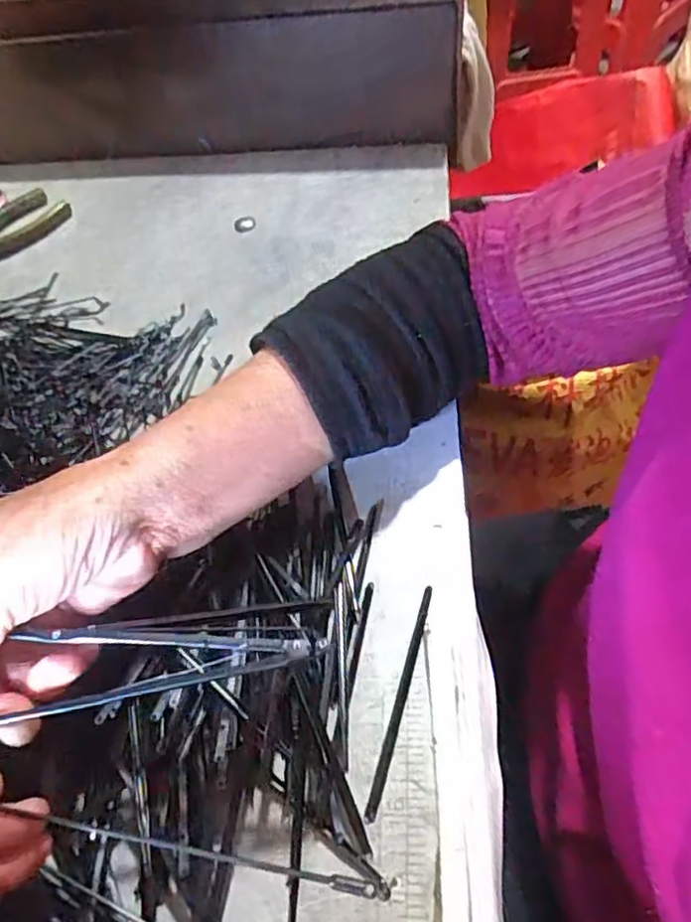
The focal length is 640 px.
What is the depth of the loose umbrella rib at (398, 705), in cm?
27.5
